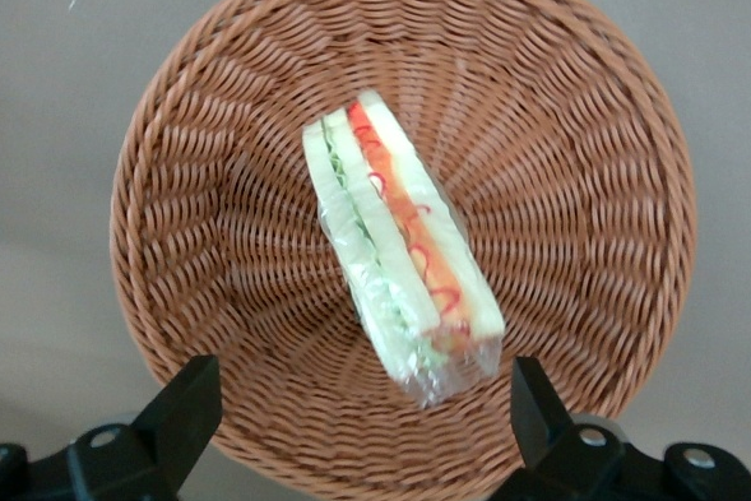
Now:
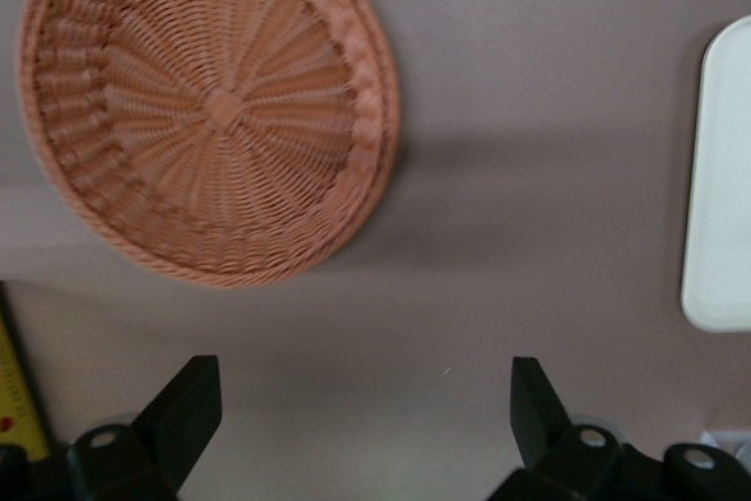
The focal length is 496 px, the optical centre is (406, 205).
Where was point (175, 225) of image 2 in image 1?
[267, 373]
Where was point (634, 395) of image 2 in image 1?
out of view
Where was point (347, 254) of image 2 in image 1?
hidden
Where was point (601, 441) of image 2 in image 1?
on the gripper
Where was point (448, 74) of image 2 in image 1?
[694, 272]
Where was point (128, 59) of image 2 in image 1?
[285, 130]
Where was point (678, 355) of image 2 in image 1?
out of view
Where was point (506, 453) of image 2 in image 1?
out of view
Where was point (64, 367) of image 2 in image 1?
out of view
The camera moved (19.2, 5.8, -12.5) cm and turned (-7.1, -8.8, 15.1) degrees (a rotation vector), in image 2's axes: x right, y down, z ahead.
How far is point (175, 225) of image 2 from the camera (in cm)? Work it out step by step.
Match in image 1: (267, 373)
Lens distortion: small
Without the rotation = (267, 373) rotated by (7.1, 8.8, -15.1) degrees = (386, 323)
Shift in x = 386 - 175 = 211 px
Pixels from centre = 386 - 406 = -20 px
Depth = (focal length × move right - pixels from centre × move ahead) / shift = (496 × 19.2 - (-20) × (-12.5)) / 211 = (9523.2 - 250) / 211 = 9273.2 / 211 = 43.9 cm
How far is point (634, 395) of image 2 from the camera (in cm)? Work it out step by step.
Match in image 1: out of view, so can't triangulate
Depth by eye ≈ 48.4 cm
